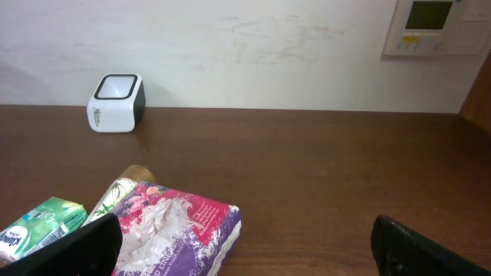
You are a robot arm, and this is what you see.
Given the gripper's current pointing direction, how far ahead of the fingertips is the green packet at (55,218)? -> 136 mm
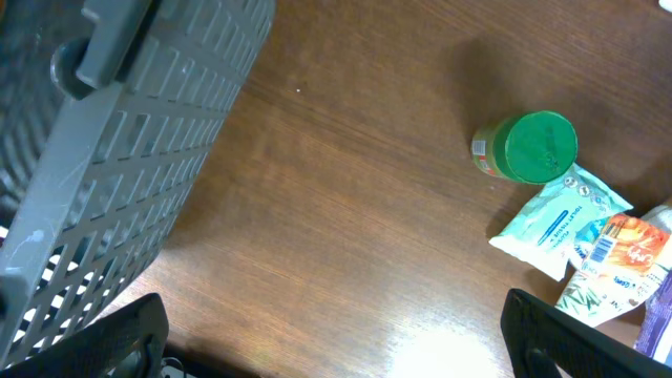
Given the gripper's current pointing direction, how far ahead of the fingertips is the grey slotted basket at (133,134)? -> 99 mm
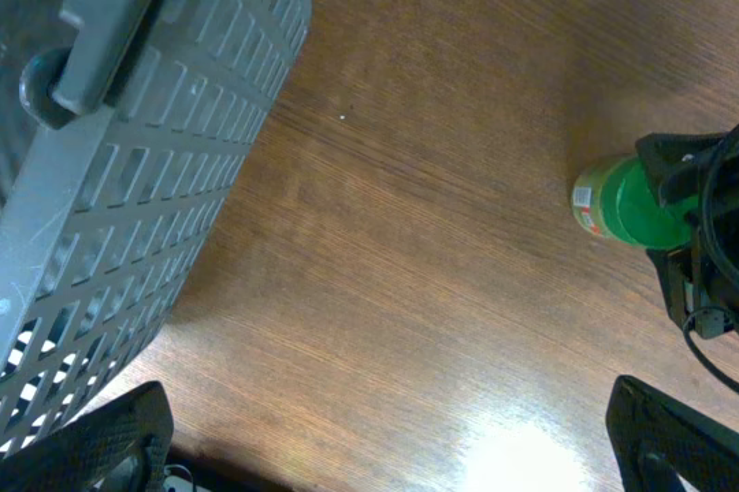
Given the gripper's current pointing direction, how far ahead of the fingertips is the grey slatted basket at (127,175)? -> 106 mm
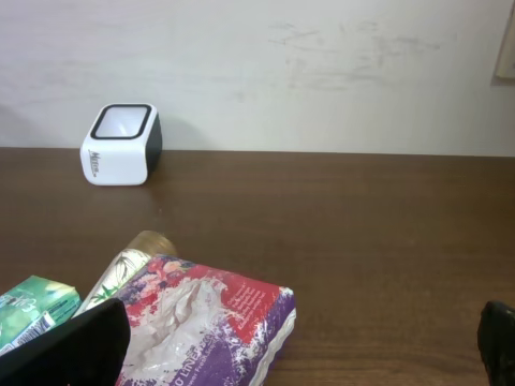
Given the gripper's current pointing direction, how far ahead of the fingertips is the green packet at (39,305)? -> 136 mm
